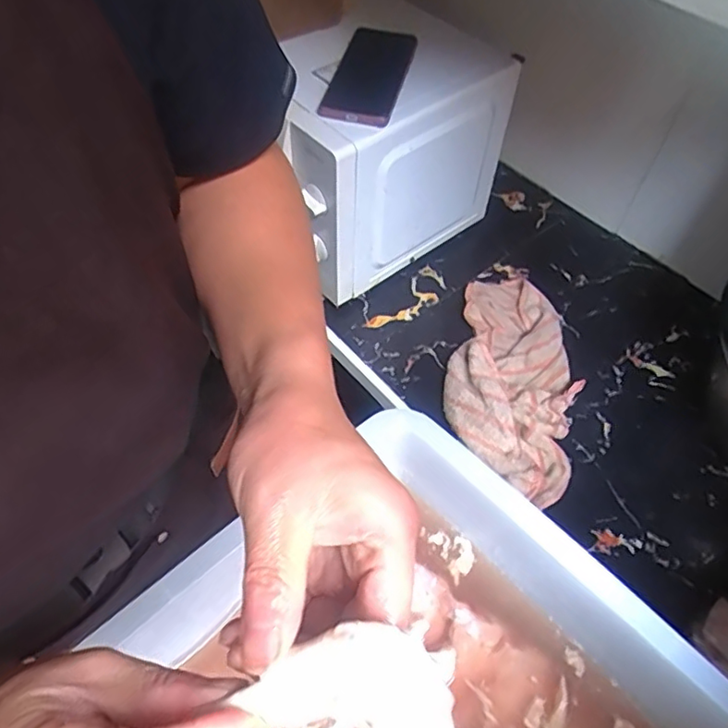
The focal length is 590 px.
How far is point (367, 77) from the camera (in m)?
0.655
